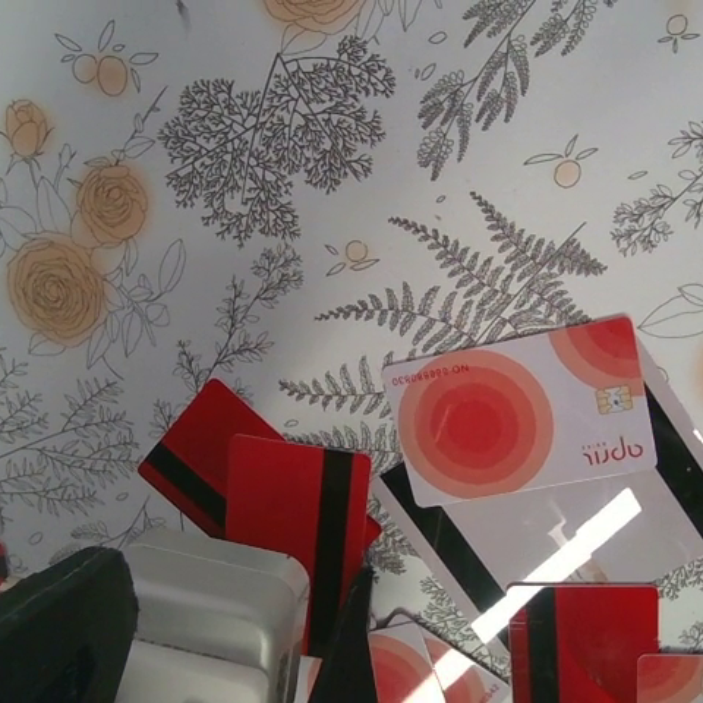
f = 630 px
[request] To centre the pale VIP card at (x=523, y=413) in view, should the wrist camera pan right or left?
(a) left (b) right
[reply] b
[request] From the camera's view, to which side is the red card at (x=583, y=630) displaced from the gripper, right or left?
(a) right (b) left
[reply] a
